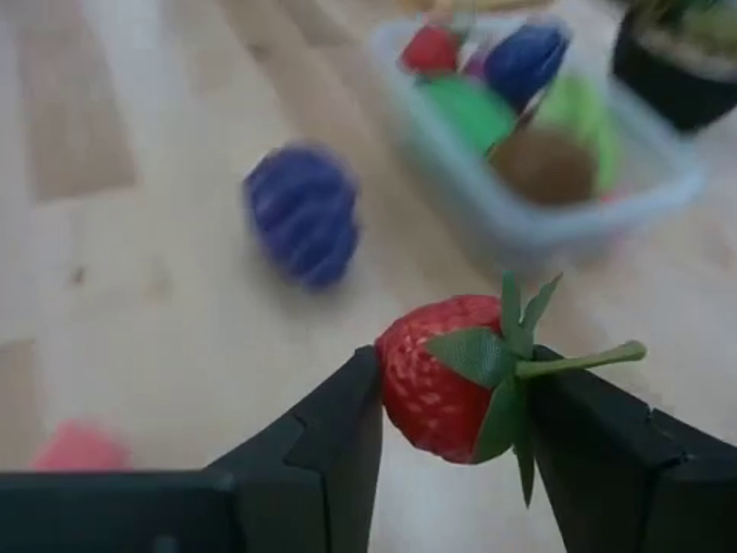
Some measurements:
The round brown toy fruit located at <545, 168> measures 4.6 cm across.
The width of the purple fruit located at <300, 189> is 4.5 cm.
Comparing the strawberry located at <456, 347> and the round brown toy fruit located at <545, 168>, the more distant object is the round brown toy fruit.
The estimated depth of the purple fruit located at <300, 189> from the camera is 20.2 cm.
